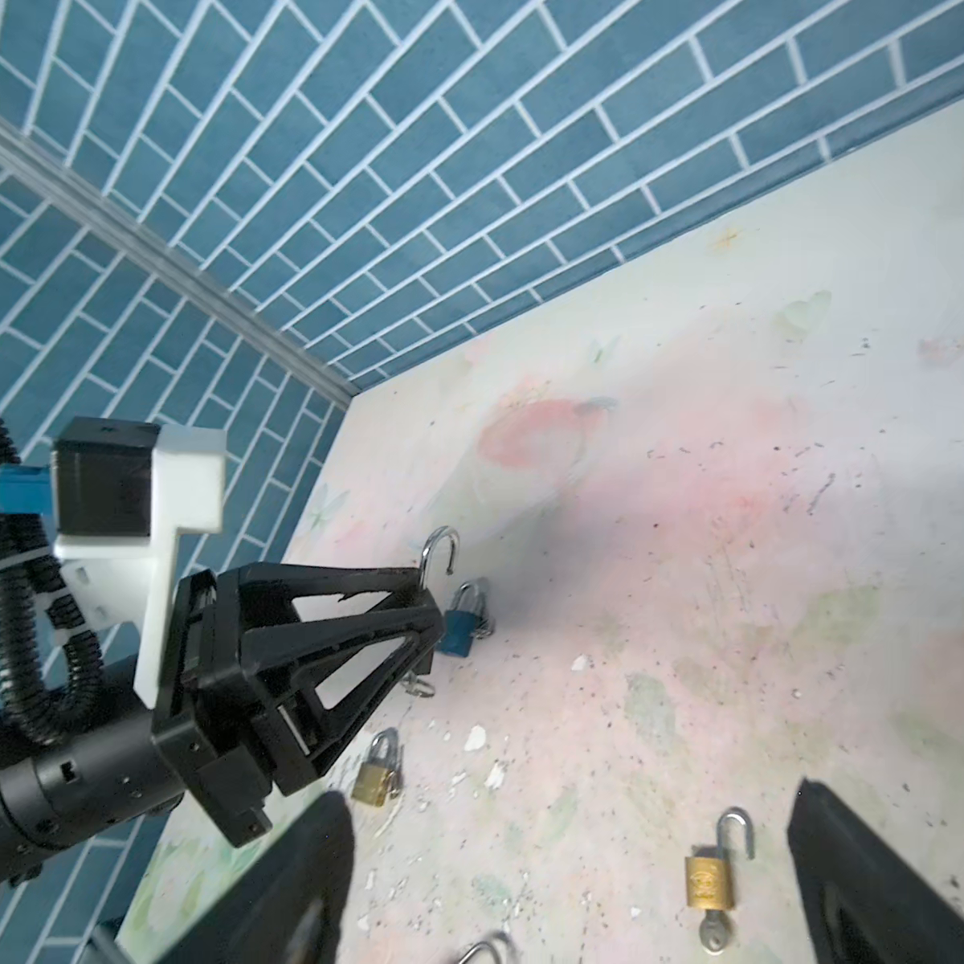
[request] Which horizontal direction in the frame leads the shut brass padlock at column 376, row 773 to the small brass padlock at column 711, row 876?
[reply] right
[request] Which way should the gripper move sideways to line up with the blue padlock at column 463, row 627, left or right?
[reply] left
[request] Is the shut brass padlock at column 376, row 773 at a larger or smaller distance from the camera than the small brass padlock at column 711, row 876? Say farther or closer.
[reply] farther
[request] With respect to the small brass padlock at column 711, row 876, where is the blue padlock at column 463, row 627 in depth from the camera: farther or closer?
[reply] farther
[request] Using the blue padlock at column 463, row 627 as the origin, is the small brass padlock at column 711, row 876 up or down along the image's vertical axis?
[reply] down
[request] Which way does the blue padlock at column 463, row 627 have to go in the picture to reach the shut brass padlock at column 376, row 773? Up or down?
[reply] down
